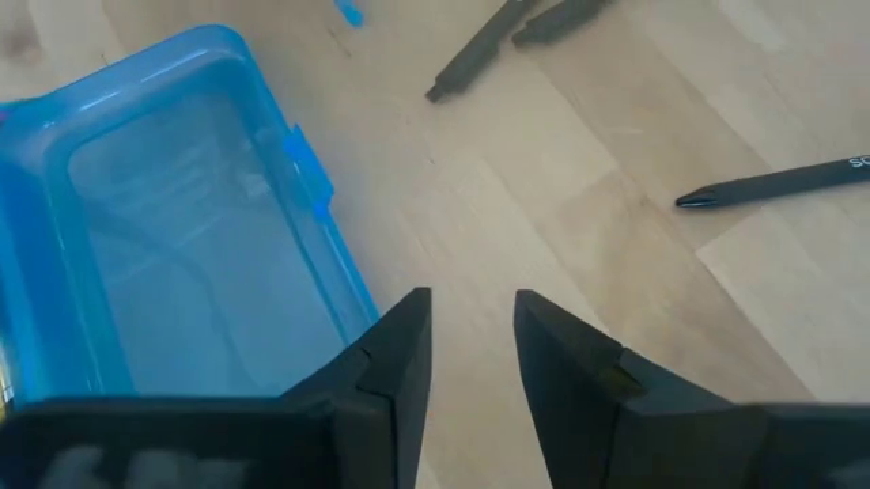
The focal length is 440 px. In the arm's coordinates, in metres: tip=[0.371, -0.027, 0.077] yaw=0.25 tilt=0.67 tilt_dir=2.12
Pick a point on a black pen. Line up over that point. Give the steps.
Black pen: pixel (840, 171)
Spot straight below the gripper: (504, 341)
Offset right in the image ≈ 0.137 m
Offset up in the image ≈ 0.065 m
Image right, in the arm's axes = (cos(yaw), sin(yaw)) = (cos(0.25), sin(0.25)) = (0.969, 0.247)
Image up, in the arm's axes = (-sin(yaw), cos(yaw)) = (-0.247, 0.969)
Move = offset right · image right + offset up · image up = 0.137 · (0.969, 0.247) + 0.065 · (-0.247, 0.969) = (0.117, 0.097) m
Goal = tip + move = (0.371, -0.027) + (0.117, 0.097) = (0.488, 0.070) m
Distance to move = √(0.117² + 0.097²) = 0.152 m
Lined up to begin with (within 0.02 m)? 0.152 ≥ 0.02, so no
